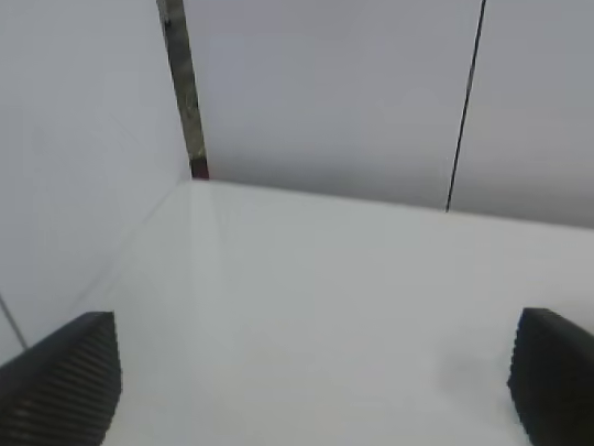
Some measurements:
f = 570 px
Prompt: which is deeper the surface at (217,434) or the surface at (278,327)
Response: the surface at (278,327)

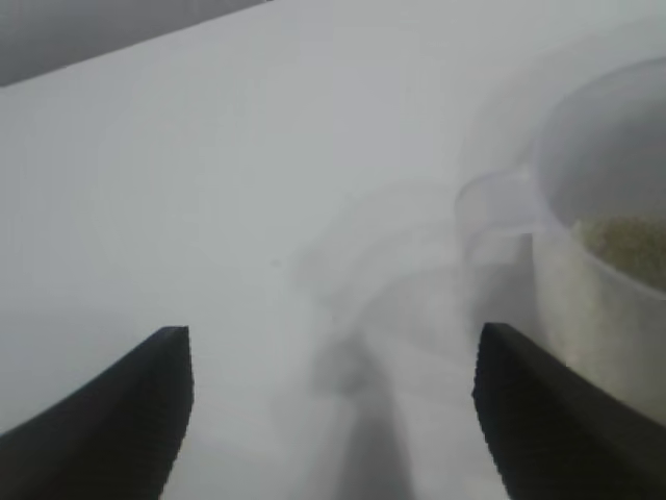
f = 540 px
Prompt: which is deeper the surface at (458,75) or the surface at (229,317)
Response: the surface at (458,75)

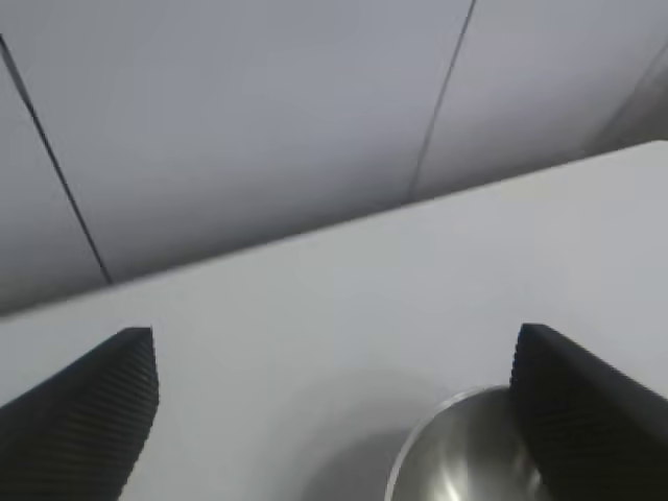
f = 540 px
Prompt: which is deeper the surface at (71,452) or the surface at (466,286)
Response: the surface at (466,286)

